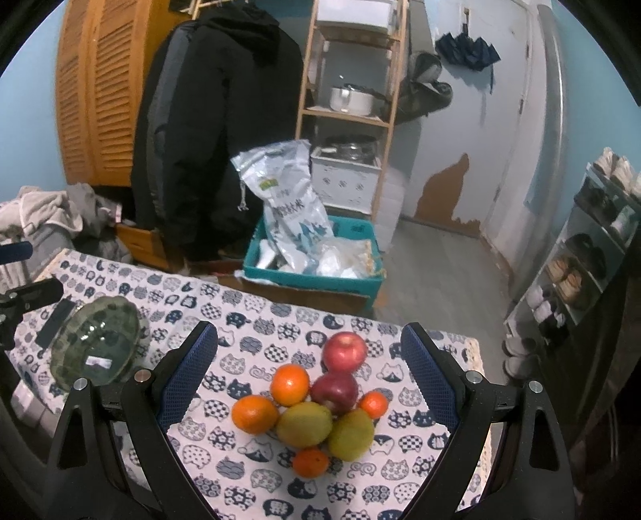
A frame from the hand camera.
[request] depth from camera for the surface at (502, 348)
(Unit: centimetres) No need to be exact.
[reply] 81 centimetres.
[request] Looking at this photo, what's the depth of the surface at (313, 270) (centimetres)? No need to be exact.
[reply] 63 centimetres.
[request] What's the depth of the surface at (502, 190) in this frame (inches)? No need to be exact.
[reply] 51 inches.
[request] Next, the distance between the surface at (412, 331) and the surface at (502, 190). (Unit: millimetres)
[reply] 1832 millimetres.
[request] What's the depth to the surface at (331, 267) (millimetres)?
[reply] 621 millimetres.
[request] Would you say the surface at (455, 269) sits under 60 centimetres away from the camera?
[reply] No.
